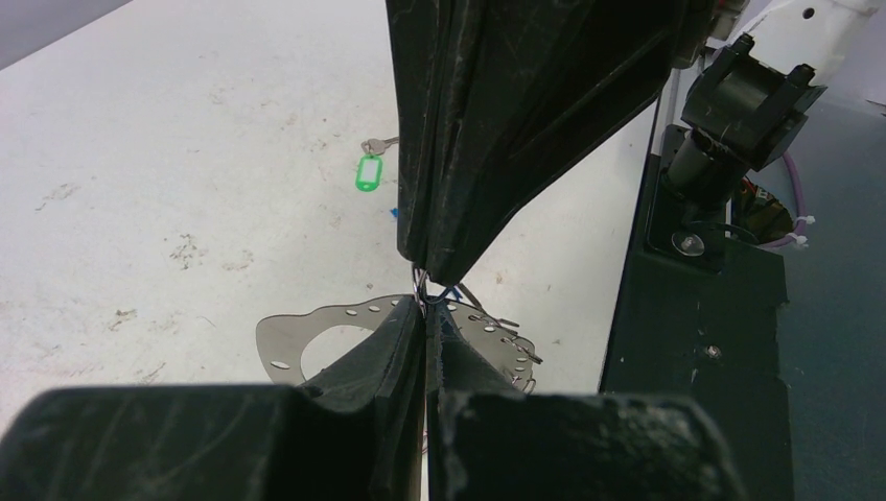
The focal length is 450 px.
Input: how much further does the gripper need to advance to be level with the silver key
(A) 15.9 centimeters
(B) 8.2 centimeters
(C) 30.5 centimeters
Output: (C)
Input: so is the silver key left of the tool tip or what
(A) Yes
(B) No
Output: (A)
